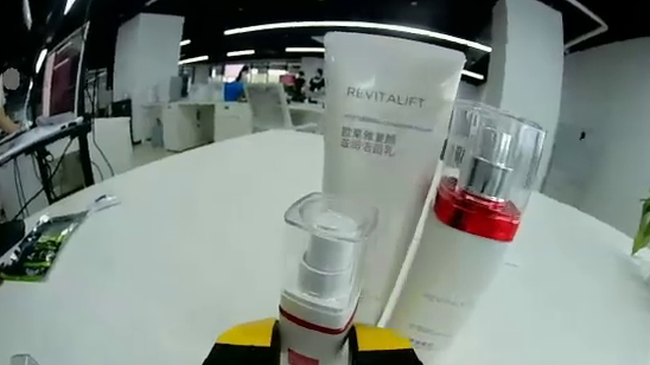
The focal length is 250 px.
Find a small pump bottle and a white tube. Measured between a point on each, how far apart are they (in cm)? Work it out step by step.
Small pump bottle: at (329, 231), depth ~ 8.0 cm
White tube: at (393, 85), depth ~ 8.7 cm
Gap in the image plane ~ 6.1 cm
Depth gap = 8.7 - 8.0 = 0.7 cm
Distance = sqrt(gap in the image plane**2 + depth gap**2) = sqrt(6.1**2 + 0.7**2) = 6.1 cm
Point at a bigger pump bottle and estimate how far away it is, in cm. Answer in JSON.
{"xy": [492, 154], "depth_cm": 7.9}
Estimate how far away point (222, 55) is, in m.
4.52
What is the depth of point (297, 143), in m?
0.74
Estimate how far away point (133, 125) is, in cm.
321.8
